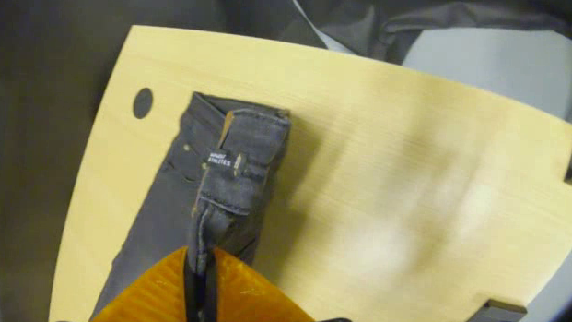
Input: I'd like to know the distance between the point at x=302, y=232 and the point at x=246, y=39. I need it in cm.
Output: Looks like 29.1 cm.
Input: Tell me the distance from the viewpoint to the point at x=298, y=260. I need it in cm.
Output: I'd say 30.9 cm.
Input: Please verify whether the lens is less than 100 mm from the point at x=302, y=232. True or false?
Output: false
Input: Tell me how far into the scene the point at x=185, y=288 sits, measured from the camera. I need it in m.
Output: Approximately 0.104 m.
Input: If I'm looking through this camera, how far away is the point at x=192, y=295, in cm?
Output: About 9.9 cm from the camera.
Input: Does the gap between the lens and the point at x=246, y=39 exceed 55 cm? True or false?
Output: false
